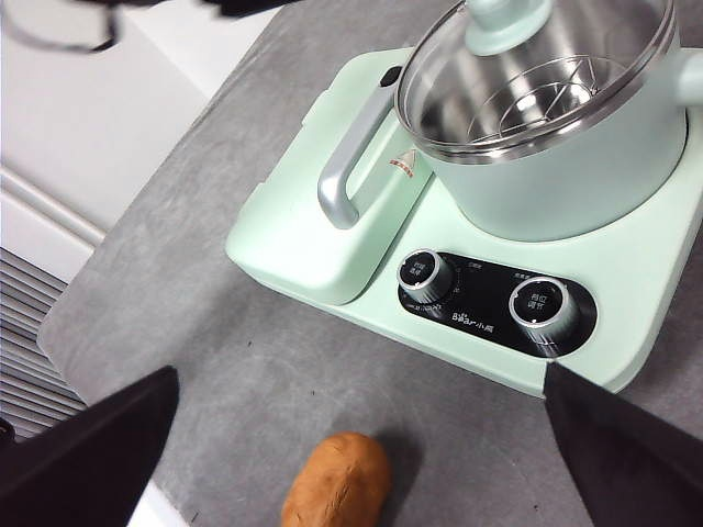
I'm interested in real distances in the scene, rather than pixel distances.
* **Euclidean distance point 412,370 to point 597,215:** 0.17 meters
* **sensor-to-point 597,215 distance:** 0.29 meters
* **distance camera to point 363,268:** 0.37 meters
